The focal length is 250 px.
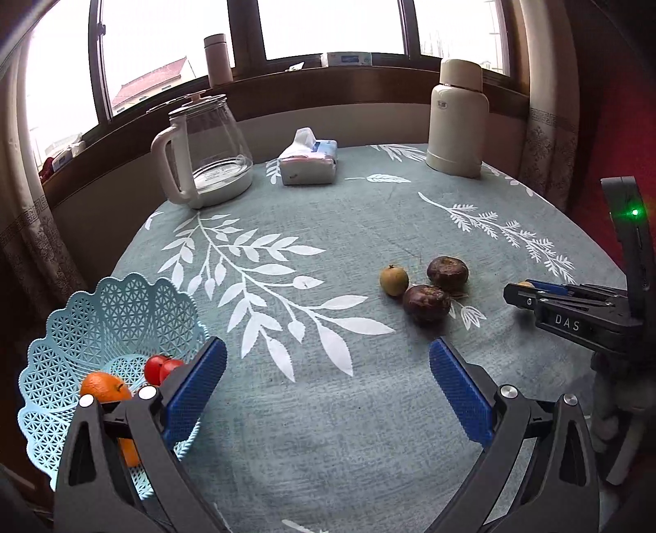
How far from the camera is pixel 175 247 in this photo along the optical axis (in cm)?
30.8

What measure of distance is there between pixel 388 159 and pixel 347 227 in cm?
28.1

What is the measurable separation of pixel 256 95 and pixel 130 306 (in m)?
0.591

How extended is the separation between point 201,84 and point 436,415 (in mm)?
892

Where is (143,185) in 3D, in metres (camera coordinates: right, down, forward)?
(-0.536, -0.244, 0.573)

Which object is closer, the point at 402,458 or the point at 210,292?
the point at 402,458

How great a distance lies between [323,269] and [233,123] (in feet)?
1.082

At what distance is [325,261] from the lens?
0.883 feet

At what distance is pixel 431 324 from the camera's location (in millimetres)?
200

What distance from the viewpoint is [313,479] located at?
0.116 m

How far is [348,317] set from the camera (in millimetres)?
215

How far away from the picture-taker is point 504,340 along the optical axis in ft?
0.574

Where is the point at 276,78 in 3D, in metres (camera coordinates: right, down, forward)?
(-0.126, -0.490, 0.508)

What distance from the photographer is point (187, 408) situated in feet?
0.227

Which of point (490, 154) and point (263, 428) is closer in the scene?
point (263, 428)

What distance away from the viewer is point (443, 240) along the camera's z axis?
0.281m

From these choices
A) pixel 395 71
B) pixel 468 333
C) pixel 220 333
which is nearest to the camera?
pixel 468 333

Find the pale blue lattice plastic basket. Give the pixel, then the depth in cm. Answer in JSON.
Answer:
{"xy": [119, 304], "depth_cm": 19.2}
